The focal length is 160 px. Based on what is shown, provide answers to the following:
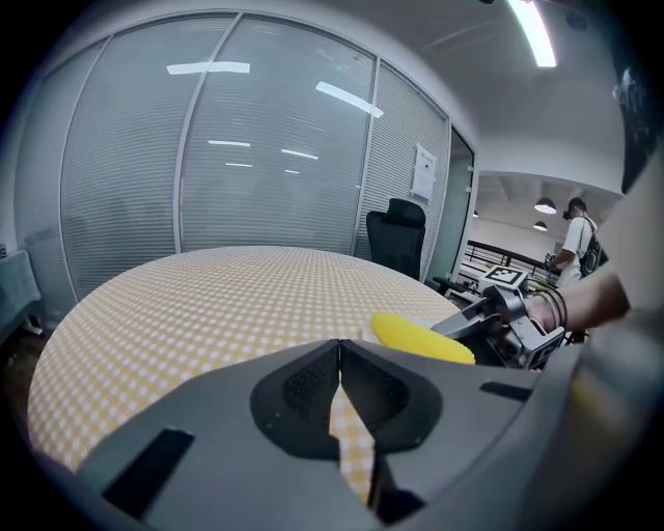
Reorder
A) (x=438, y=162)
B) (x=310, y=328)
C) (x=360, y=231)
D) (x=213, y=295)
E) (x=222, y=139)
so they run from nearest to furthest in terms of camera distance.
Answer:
1. (x=310, y=328)
2. (x=213, y=295)
3. (x=222, y=139)
4. (x=360, y=231)
5. (x=438, y=162)

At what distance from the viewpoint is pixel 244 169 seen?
659 mm

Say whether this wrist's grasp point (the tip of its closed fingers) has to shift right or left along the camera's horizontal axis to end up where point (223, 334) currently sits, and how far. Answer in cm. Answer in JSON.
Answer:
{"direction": "left", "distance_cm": 16.6}

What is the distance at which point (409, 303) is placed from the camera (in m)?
0.364

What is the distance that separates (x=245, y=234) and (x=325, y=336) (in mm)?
760

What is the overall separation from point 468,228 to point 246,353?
271.8cm

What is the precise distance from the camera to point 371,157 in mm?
932

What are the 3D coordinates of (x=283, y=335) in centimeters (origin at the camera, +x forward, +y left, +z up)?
(21.5, 7.3, -10.6)

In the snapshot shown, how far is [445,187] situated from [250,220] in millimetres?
1830

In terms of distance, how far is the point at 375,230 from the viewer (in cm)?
93.4

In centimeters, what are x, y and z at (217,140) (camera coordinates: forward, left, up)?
(54.4, 57.0, 61.3)

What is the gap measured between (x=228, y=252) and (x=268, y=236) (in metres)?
0.285

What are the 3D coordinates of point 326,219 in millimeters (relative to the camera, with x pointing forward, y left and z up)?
(946, 43, 281)

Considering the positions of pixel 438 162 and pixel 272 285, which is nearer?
pixel 272 285

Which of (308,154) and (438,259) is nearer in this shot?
(308,154)

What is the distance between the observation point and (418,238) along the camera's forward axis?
1041mm

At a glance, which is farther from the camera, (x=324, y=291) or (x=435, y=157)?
(x=435, y=157)

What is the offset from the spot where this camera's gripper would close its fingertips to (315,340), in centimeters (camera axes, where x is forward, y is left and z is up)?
(10.7, 3.3, -5.9)

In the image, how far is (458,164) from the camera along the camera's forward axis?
1.552 metres

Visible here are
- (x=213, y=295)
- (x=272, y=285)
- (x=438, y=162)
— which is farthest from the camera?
(x=438, y=162)

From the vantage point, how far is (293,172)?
771 mm

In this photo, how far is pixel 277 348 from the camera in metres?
0.188

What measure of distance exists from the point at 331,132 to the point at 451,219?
6.134 feet

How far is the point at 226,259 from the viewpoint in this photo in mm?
489

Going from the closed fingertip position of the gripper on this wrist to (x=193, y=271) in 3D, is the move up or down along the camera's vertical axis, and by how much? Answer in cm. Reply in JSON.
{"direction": "up", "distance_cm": 3.5}

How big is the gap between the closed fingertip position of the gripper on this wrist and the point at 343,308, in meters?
0.206

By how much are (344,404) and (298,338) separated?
112 mm
